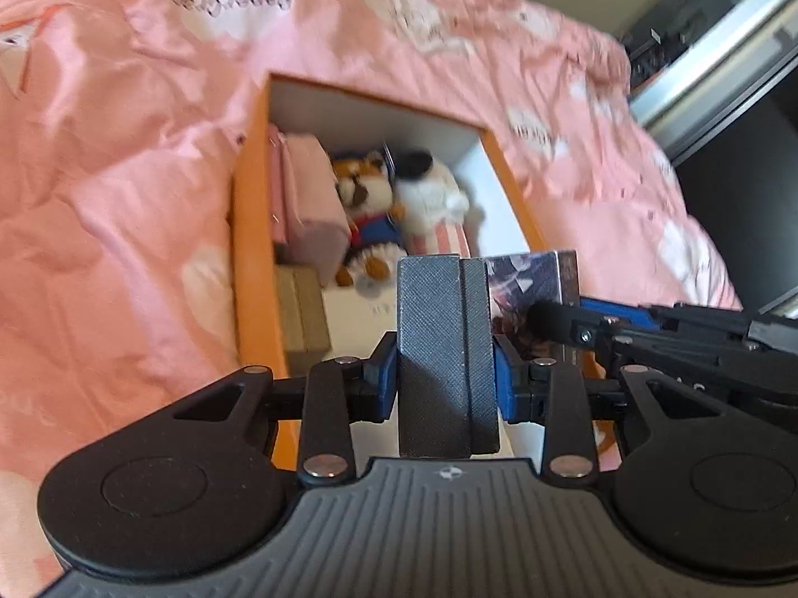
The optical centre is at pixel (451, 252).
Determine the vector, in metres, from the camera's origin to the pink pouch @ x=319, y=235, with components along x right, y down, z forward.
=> (-0.083, -0.007, 0.260)
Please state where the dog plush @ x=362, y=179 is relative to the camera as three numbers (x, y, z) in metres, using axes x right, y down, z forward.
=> (-0.071, -0.055, 0.339)
